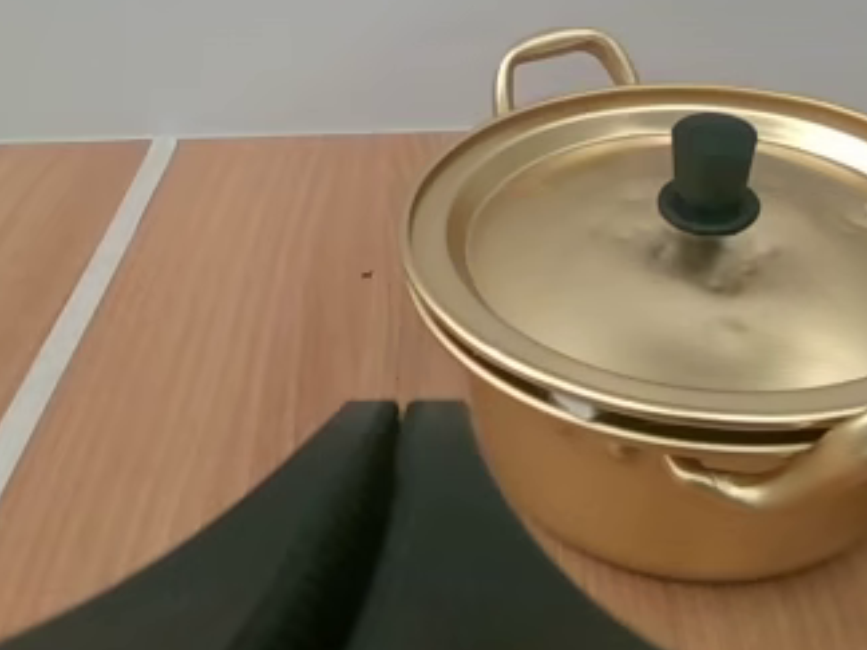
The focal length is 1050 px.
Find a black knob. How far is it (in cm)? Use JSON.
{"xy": [705, 199], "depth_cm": 27.5}
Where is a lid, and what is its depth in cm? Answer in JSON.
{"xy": [651, 271], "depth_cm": 26.5}
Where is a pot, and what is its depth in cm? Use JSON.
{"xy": [718, 303], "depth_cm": 25.4}
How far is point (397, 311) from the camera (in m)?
0.376
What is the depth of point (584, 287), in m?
0.264
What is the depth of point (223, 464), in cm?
31.2
